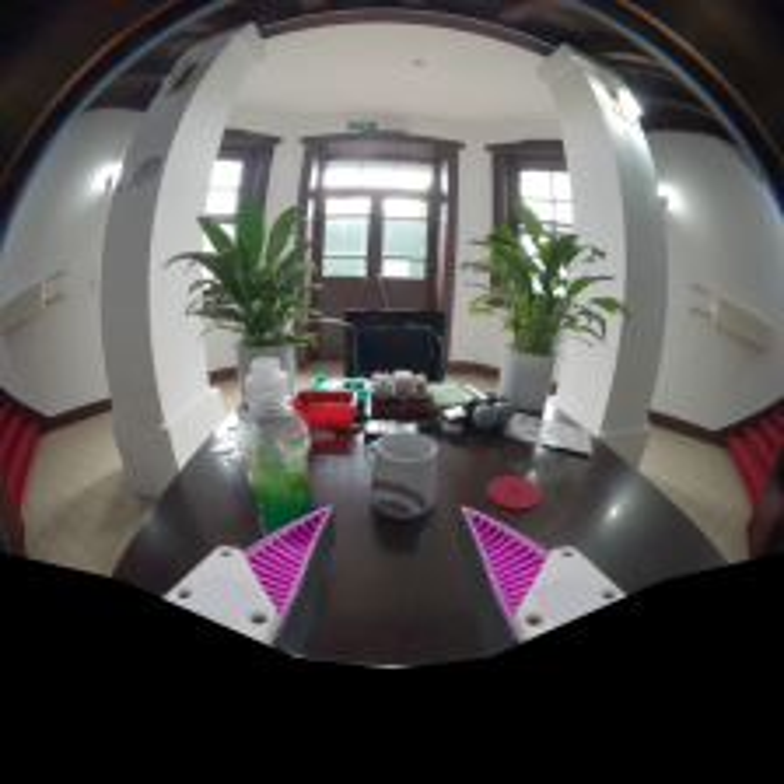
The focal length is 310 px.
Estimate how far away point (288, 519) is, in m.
0.282
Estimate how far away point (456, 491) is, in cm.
45.5
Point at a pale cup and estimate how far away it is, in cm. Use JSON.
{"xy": [407, 474], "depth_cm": 37.6}
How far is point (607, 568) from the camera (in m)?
0.266
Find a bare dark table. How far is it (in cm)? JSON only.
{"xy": [404, 603], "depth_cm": 26.2}
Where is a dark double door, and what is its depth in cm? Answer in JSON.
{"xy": [376, 239], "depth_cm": 360.5}
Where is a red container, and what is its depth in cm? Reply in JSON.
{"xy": [330, 411], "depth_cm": 62.2}
